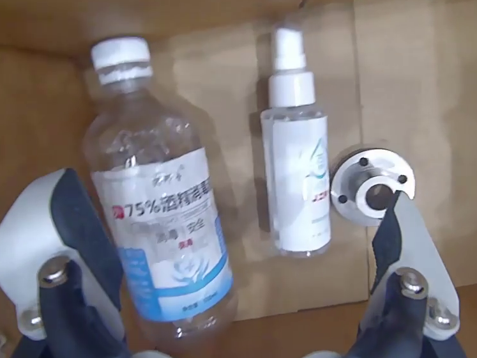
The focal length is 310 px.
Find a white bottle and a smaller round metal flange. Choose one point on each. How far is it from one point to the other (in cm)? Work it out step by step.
White bottle: pixel (295, 125), depth ≈ 18.3 cm
Smaller round metal flange: pixel (366, 179), depth ≈ 20.1 cm
Offset in the image plane ≈ 6.0 cm
Depth offset = 20.1 - 18.3 = 1.8 cm
Straight-line distance = √(offset in the image plane² + depth offset²) = √(6.0² + 1.8²) = 6.3 cm
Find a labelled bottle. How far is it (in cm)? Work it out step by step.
Location: (145, 153)
Opposite edges: (103, 207), (207, 173)
Size in pixels = √((207 - 103)² + (207 - 173)²) = 109 px
Real size ≈ 6.2 cm
Distance = focal length · real size / size in pixels = 310 · 6.2 / 109 = 17.6 cm
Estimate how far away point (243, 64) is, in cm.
20.1
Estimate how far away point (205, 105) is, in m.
0.211
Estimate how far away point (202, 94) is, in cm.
20.9
